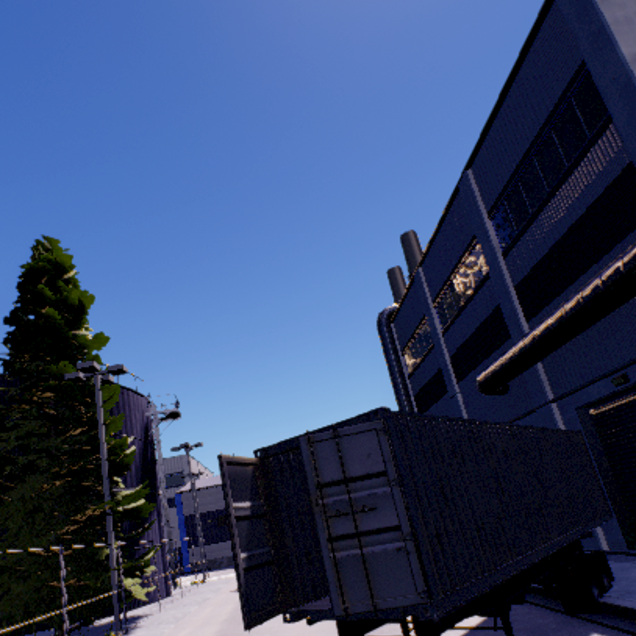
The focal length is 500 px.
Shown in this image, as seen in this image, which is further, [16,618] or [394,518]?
[16,618]

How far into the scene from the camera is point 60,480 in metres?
18.1

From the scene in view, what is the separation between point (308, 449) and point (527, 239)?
15311 millimetres

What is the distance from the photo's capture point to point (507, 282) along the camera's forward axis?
66.8 feet

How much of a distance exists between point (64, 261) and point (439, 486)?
22426mm

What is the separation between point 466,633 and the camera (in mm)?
9703

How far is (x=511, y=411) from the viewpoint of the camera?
853 inches

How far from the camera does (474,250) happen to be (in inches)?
919

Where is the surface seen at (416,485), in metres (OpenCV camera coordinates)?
(1.20, 2.11, 6.19)

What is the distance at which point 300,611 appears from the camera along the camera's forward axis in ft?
20.6

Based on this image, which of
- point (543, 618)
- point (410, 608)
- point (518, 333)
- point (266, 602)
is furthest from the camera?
point (518, 333)

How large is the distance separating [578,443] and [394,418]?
32.7ft

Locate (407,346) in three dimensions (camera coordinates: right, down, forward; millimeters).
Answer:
(5778, 2156, 34528)

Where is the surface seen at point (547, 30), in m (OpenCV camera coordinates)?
(6.44, -8.07, 16.65)

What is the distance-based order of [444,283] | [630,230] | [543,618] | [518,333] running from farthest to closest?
[444,283] > [518,333] > [630,230] > [543,618]

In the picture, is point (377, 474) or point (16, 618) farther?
point (16, 618)

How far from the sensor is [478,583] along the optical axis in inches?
254

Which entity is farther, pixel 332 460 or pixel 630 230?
pixel 630 230

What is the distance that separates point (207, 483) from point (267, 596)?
5405 cm

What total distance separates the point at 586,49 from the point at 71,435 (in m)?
21.6

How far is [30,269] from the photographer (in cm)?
2221

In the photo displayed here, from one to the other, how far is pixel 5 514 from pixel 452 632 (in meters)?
17.5

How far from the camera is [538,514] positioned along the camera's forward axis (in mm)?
9332
